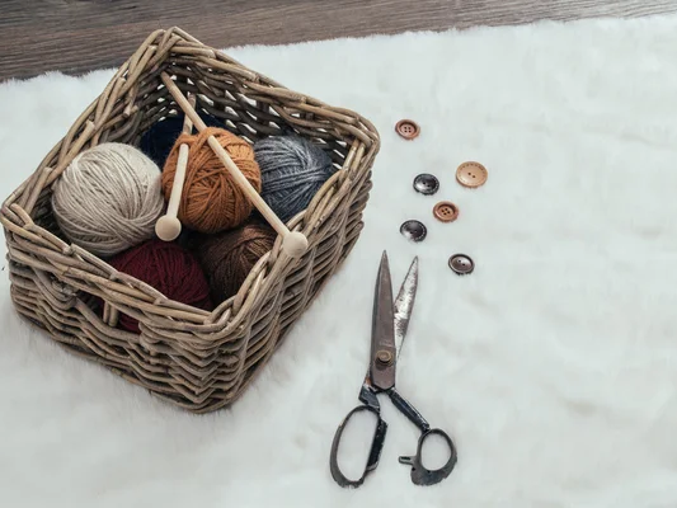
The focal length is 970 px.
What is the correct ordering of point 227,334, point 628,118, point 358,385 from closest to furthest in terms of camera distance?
point 227,334 → point 358,385 → point 628,118

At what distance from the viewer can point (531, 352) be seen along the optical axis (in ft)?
3.59

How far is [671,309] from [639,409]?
148 millimetres

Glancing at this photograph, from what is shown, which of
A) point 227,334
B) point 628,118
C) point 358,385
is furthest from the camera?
point 628,118

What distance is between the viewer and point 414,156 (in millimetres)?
1257

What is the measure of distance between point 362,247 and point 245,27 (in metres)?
0.44

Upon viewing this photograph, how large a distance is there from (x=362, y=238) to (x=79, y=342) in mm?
357

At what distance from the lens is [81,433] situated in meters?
1.01

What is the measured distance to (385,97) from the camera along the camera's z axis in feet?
4.34

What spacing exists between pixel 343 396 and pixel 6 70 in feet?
2.22

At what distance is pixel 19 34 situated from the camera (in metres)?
1.38

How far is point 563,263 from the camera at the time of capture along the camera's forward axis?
1.17 metres

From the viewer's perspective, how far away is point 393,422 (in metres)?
1.03

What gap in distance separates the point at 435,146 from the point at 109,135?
435 millimetres

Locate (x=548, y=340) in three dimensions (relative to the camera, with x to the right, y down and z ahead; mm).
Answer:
(240, 99, 1104)

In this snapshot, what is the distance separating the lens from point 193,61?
1.10 metres

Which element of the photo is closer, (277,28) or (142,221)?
(142,221)

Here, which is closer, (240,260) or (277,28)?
(240,260)

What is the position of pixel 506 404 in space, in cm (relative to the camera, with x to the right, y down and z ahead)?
(18, 16, 105)

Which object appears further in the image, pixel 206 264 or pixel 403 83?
pixel 403 83

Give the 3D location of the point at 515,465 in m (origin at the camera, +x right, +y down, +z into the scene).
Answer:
(0.19, 0.22, 1.02)

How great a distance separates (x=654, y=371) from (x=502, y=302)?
0.61 feet

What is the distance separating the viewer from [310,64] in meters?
1.35
